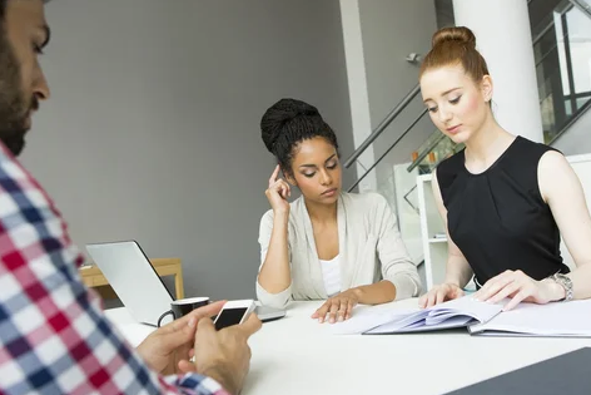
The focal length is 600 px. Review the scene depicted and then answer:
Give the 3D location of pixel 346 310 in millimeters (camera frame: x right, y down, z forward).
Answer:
(117, 259, 1375)

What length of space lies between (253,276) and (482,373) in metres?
3.84

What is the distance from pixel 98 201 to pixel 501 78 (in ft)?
8.01

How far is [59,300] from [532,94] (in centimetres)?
302

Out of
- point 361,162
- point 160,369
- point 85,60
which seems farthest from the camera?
point 361,162

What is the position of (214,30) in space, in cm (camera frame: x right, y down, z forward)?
(-61, -125, 452)

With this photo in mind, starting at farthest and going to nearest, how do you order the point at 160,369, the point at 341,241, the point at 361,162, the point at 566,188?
1. the point at 361,162
2. the point at 341,241
3. the point at 566,188
4. the point at 160,369

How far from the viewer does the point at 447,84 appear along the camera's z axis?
171 centimetres

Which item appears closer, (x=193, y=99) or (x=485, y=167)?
(x=485, y=167)

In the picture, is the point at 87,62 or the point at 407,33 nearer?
the point at 87,62

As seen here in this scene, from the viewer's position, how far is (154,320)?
1.65m

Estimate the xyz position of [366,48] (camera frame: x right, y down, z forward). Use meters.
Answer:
(0.66, -1.39, 5.54)

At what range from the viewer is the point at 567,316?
104 cm

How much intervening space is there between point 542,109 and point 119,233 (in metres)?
2.94

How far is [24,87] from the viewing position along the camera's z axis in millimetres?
585

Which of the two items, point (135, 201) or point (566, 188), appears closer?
point (566, 188)

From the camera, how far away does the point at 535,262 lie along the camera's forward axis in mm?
1691

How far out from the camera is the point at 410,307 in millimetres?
1440

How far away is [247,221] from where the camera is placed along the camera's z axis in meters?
4.57

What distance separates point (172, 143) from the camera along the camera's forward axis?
4.15 metres

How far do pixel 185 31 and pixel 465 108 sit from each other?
3051mm

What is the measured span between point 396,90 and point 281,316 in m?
4.58

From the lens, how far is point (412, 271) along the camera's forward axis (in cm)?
192
